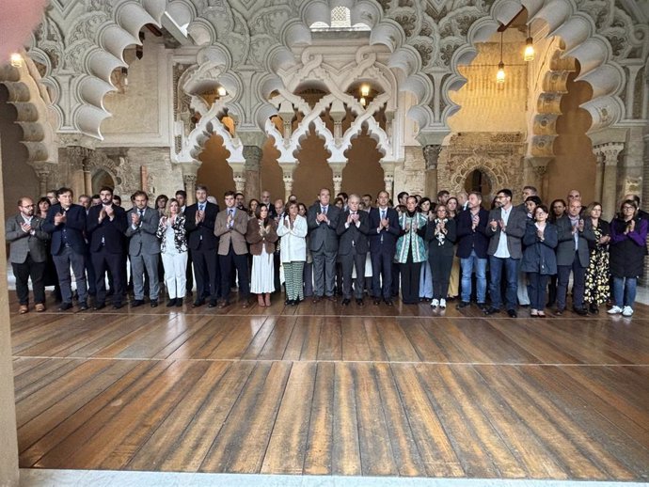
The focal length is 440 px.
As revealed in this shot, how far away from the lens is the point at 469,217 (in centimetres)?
658

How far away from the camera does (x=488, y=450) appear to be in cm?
277

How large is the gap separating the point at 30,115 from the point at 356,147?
35.2 feet

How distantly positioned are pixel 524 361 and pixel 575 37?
660 cm

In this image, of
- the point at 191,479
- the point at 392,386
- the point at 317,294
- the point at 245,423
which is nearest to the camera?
the point at 191,479

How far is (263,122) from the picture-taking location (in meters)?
8.26

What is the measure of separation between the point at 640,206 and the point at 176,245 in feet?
27.9

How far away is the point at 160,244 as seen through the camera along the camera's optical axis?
6836mm

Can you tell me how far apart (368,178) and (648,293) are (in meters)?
10.9

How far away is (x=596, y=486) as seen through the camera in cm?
241

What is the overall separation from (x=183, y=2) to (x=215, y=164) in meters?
10.9

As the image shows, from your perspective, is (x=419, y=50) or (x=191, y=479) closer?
(x=191, y=479)

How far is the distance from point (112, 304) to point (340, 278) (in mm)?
3684

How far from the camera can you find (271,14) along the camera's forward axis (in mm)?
7875

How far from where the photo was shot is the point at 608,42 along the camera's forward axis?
779 cm

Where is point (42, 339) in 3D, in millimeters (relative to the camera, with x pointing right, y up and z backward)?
(-3279, -1122, -5121)

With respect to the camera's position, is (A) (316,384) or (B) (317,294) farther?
(B) (317,294)

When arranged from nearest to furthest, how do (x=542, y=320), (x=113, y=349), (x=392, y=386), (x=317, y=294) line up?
(x=392, y=386), (x=113, y=349), (x=542, y=320), (x=317, y=294)

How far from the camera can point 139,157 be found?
558 inches

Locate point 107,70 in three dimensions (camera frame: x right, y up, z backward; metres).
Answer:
(-4.03, 3.21, -8.17)

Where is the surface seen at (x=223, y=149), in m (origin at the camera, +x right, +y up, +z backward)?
(-4.23, 3.91, -18.39)

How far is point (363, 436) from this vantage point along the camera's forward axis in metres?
2.93

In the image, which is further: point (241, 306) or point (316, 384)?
point (241, 306)
